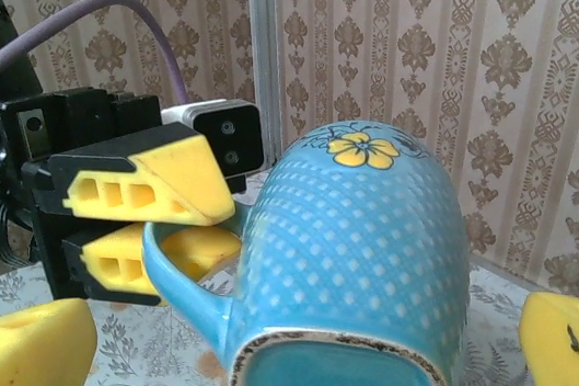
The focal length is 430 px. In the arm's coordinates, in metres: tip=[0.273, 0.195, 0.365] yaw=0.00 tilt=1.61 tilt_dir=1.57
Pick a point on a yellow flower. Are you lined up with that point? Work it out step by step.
Yellow flower: at (363, 151)
Where the gripper would land, going straight down: (307, 318)
Offset right in the picture ≈ 0.019 m
Offset up in the picture ≈ 0.054 m
Picture right, in the arm's axes = (cos(yaw), sin(yaw)) = (cos(0.00), sin(0.00)) = (1.000, 0.000)
Picture up, in the arm's axes = (-sin(yaw), cos(yaw)) = (0.000, 1.000)
Move = offset right × picture right + offset up × picture up = 0.019 × (1.000, 0.000) + 0.054 × (0.000, 1.000) = (0.019, 0.054) m
Goal = tip + move = (0.273, 0.195) + (0.019, 0.054) = (0.292, 0.249) m
Distance to move = √(0.019² + 0.054²) = 0.057 m
Lined up (within 0.02 m)? 0.057 ≥ 0.02, so no
